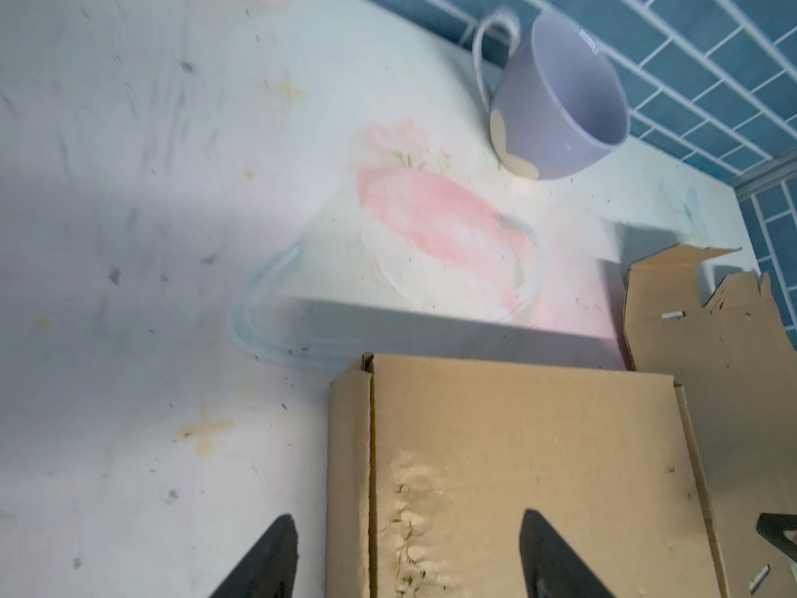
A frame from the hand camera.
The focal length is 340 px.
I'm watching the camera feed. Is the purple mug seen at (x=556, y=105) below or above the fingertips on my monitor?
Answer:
above
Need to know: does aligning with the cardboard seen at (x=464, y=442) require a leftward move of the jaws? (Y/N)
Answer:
N
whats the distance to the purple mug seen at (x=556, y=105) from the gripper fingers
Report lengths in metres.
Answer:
around 0.286 meters
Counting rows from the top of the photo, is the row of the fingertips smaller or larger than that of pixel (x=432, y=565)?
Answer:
smaller
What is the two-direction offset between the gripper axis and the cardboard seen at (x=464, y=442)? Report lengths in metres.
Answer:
0.033 meters right, 0.041 meters down
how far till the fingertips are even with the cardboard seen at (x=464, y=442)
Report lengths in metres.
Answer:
around 0.073 meters
